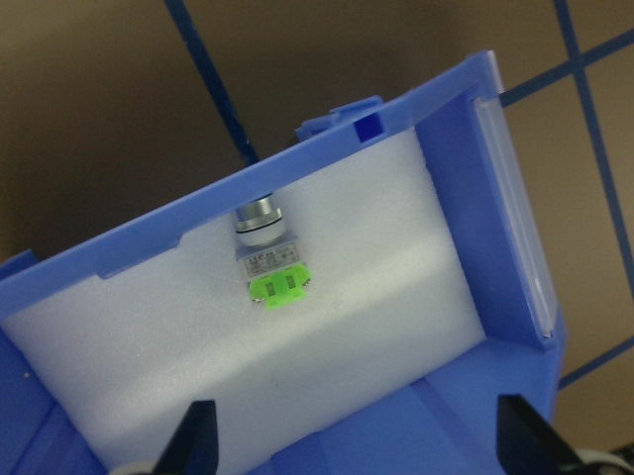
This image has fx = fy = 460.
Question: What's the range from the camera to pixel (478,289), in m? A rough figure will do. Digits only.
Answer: 0.33

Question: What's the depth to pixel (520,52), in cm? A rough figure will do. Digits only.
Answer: 32

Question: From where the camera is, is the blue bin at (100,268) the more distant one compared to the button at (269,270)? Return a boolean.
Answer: False

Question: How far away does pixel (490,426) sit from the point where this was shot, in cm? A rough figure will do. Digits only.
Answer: 28

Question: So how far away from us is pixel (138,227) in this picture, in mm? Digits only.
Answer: 159

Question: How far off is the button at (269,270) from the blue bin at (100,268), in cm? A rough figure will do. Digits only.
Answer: 14

